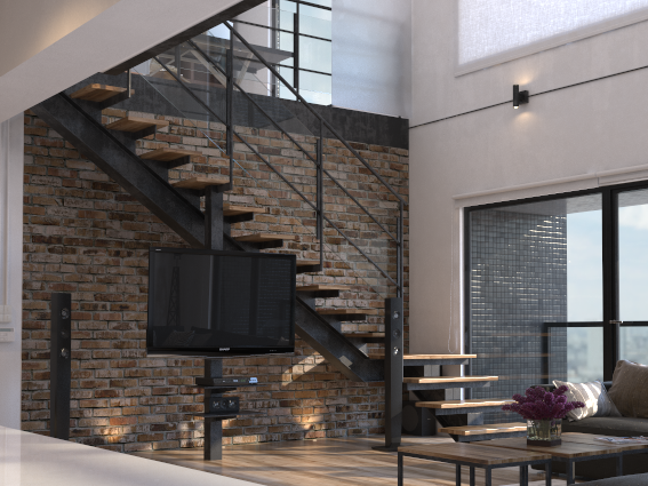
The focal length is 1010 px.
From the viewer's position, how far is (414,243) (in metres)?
9.50

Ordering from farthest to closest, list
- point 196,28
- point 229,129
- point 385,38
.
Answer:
point 385,38, point 229,129, point 196,28

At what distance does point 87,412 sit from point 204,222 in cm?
168

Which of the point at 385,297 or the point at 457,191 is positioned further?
the point at 457,191

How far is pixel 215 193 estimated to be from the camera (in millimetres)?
7465

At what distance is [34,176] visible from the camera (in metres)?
7.52

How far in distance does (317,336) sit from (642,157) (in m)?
2.91

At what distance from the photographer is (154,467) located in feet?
5.09

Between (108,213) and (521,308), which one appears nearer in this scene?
(108,213)

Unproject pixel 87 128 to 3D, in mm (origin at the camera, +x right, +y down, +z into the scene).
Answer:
(-1680, -808, 7296)

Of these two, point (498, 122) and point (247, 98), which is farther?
point (498, 122)

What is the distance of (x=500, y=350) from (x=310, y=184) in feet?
7.42

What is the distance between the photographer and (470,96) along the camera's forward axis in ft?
29.5

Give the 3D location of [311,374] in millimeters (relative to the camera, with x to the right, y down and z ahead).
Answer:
(-110, 1149, 8808)

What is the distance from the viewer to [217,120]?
734 cm

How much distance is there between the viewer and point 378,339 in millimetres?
8364

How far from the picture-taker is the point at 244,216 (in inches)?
301

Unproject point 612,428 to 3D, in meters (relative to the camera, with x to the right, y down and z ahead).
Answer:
(1.74, 1.12, 6.04)

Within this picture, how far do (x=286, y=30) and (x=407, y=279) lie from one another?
2519mm

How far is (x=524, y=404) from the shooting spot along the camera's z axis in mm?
4939

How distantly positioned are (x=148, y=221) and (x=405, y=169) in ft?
8.90

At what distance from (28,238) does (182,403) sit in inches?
69.9

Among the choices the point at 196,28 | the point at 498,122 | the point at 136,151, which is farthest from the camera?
the point at 498,122
